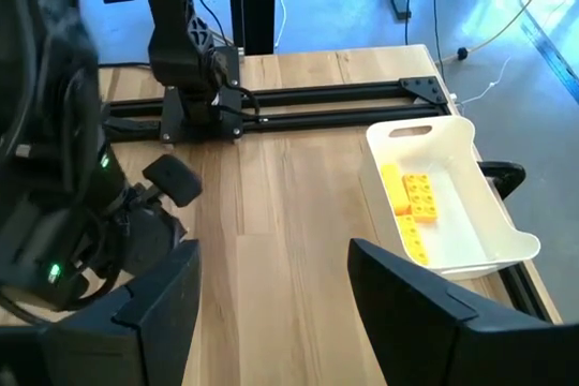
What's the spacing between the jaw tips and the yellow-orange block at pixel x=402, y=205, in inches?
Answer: Approx. 14.8 inches.
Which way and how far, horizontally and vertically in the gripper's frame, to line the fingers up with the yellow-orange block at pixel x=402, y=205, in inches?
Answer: 7.3 inches right / 4.4 inches down.
